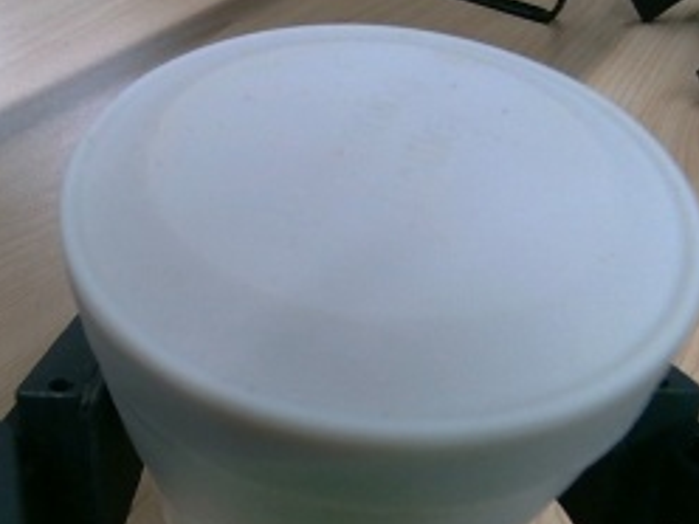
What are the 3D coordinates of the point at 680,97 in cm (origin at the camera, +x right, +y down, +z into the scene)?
(18.8, -9.4, 38.5)

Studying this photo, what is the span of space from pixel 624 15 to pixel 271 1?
0.248 m

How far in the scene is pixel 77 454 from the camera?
6.5cm

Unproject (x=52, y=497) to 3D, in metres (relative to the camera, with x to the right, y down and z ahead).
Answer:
(-0.035, 0.028, 0.066)

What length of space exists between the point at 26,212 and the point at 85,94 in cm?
10.8

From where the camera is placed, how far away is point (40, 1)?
1.431 ft

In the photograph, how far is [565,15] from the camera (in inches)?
18.03

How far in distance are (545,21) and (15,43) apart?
361 millimetres

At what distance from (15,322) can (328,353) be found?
0.736 feet

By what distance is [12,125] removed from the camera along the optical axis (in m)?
0.324

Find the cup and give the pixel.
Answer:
(387,274)

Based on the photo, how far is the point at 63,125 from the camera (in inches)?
12.91

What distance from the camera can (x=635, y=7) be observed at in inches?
17.83

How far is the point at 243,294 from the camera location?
0.054 metres

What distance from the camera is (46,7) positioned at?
42.9cm
